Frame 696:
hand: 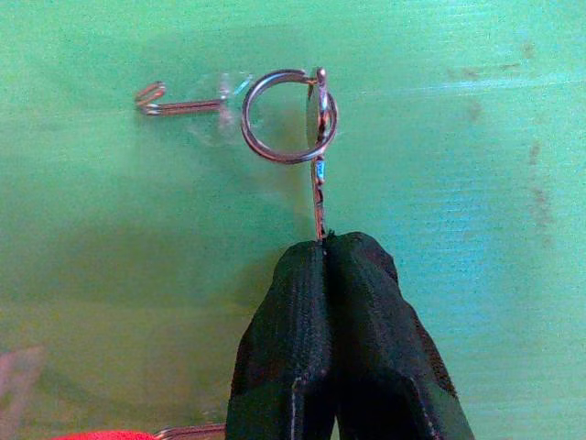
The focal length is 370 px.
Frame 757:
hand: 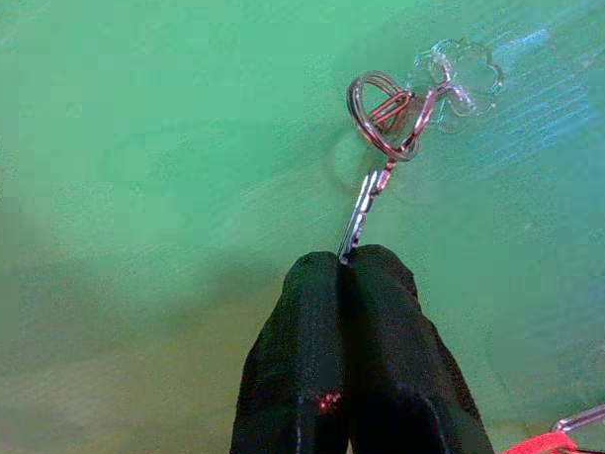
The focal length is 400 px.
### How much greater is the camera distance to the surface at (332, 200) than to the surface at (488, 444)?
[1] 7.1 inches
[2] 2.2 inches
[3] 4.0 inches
[2]

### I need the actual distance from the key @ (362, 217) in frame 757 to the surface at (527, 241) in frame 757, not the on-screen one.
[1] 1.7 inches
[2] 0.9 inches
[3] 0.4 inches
[1]

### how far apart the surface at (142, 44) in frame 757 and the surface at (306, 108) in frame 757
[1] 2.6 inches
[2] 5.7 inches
[1]

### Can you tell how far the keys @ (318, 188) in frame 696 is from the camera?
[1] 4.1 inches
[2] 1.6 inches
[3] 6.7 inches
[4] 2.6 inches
[1]

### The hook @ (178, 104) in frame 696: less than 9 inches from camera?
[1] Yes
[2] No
[1]

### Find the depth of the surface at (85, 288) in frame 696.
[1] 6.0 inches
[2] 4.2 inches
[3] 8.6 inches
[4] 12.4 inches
[2]

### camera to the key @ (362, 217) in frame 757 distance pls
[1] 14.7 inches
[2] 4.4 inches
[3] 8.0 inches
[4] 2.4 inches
[2]

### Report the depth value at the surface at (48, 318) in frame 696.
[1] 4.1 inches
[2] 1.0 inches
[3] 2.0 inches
[1]

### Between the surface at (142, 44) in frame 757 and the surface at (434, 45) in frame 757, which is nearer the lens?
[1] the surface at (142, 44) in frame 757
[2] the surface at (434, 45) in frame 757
[2]

